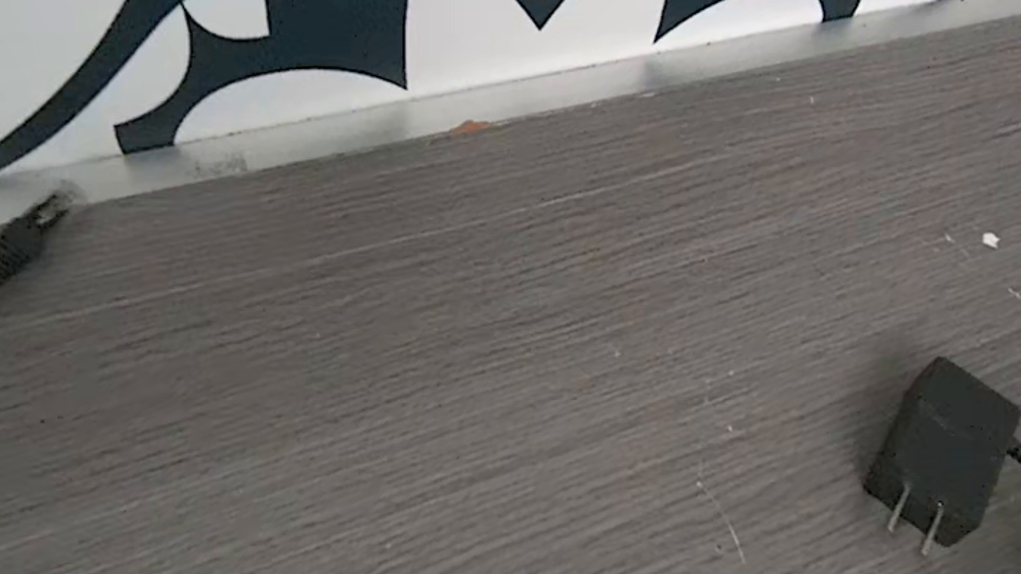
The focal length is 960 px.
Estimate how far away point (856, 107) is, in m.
0.459
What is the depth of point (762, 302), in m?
0.391
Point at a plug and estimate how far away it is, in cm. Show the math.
Position in the image: (952, 435)
Opposite edges: (911, 522), (980, 380)
Size in pixels = √((980 - 911)² + (522 - 380)²) = 158 px
Physical size ≈ 5.6 cm
Distance = focal length · physical size / size in pixels = 960 · 5.6 / 158 = 34.0 cm
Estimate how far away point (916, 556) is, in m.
0.342
